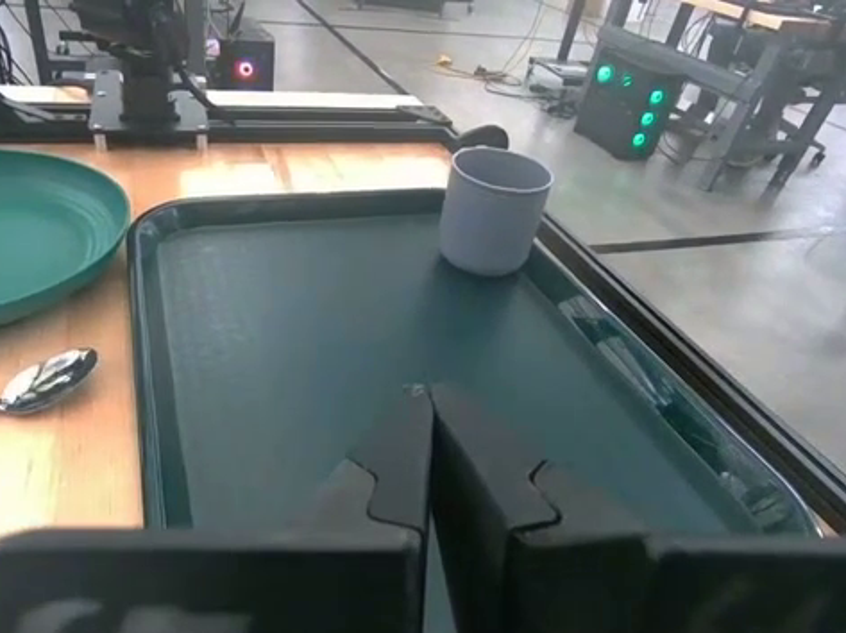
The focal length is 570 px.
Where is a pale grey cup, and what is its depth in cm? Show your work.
Pixel: (474, 224)
Opposite edges: (480, 275), (506, 151)
Apparent span = √((506 − 480)² + (275 − 151)²) = 127 px
Actual span ≈ 11.4 cm
Depth = focal length × actual span ÷ apparent span = 570 × 11.4 ÷ 127 = 51.2 cm
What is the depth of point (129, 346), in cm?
38.8
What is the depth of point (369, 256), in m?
0.518
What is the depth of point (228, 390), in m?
0.369
